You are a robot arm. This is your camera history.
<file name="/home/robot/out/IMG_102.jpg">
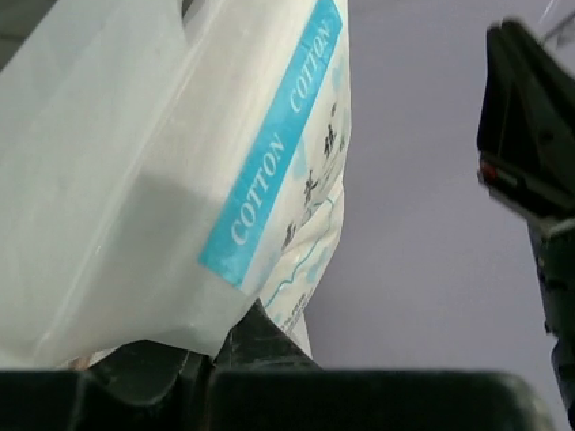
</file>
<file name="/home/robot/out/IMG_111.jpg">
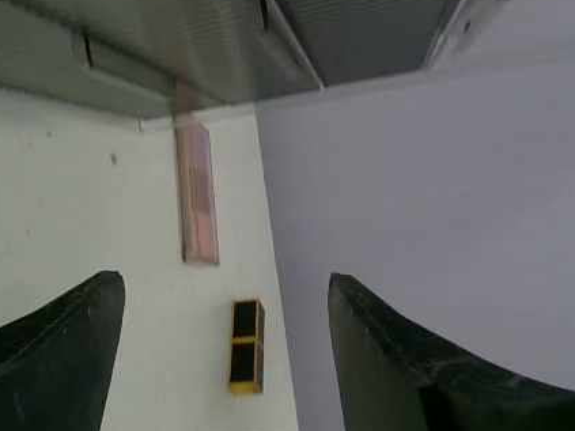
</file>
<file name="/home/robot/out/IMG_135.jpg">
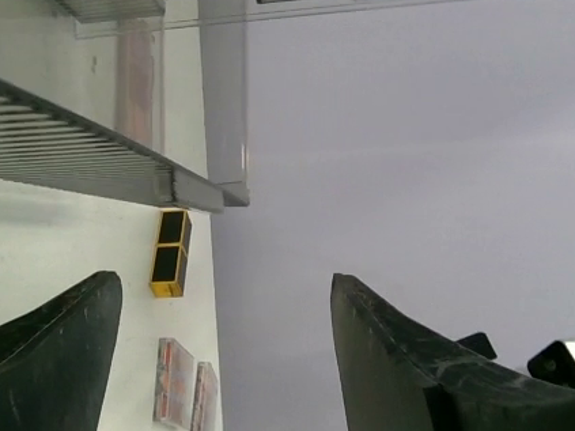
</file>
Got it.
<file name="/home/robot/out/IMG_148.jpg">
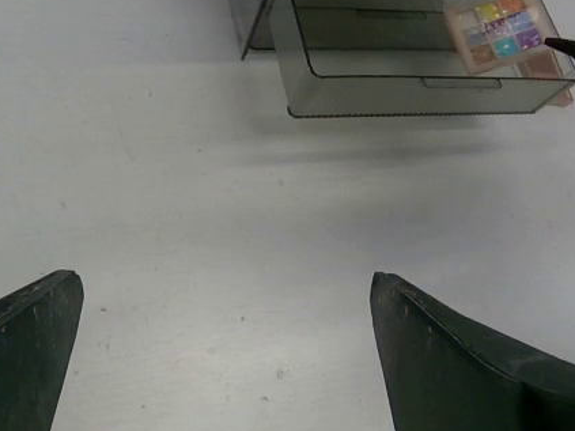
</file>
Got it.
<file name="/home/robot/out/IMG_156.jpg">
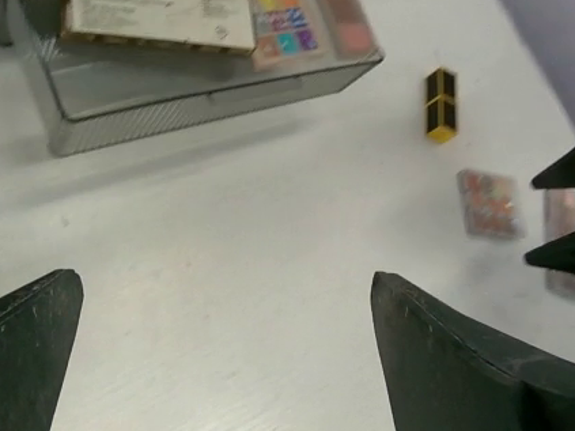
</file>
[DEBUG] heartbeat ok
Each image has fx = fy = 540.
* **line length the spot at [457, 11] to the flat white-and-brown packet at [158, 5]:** 43.2cm
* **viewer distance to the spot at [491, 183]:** 57.0cm
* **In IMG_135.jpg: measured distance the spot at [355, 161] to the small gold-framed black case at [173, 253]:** 36.1cm
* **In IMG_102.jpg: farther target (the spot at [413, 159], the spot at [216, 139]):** The spot at [413, 159]
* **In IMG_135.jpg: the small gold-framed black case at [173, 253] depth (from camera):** 42.9cm
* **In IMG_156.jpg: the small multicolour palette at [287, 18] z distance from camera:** 41.6cm
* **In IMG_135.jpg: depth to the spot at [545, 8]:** 71.4cm
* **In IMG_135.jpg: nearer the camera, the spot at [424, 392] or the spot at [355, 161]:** The spot at [424, 392]
